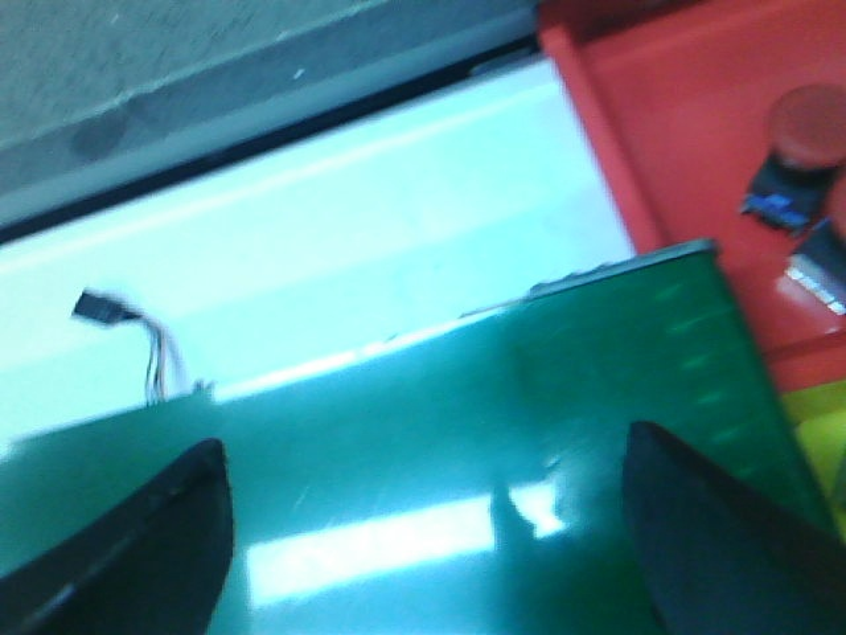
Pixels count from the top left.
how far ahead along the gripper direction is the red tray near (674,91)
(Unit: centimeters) Around 28.5 cm forward.
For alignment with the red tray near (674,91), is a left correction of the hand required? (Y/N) N
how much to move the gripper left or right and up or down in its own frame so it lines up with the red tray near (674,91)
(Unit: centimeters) You'd move 13.7 cm right and 5.2 cm up.
